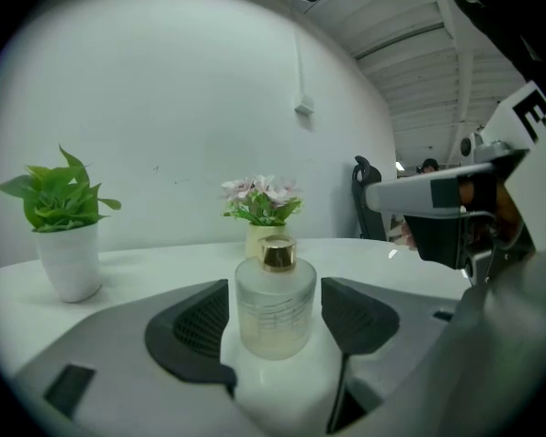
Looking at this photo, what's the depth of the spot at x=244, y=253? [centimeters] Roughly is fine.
It's 32 cm away.
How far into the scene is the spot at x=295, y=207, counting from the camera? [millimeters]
The depth is 276 mm.
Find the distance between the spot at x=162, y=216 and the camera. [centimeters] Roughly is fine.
Roughly 31 cm from the viewpoint.
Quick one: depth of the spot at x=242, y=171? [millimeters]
Roughly 416 mm.
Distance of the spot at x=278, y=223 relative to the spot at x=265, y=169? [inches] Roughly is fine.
roughly 10 in
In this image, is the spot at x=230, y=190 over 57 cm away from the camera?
no
